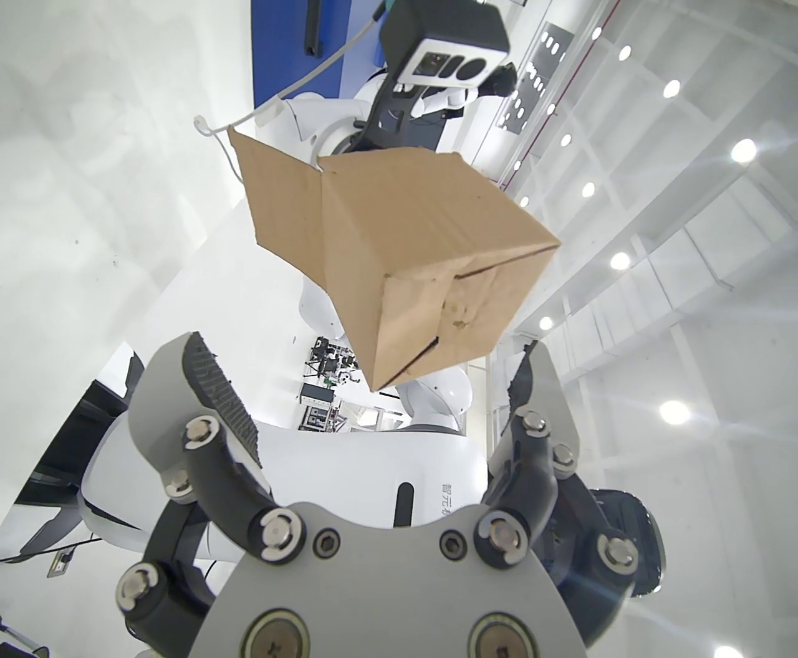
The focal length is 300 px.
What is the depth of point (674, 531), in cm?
296.6
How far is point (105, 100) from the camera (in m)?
0.244
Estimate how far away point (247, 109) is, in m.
0.484
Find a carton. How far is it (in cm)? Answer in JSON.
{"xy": [411, 262], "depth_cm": 10.9}
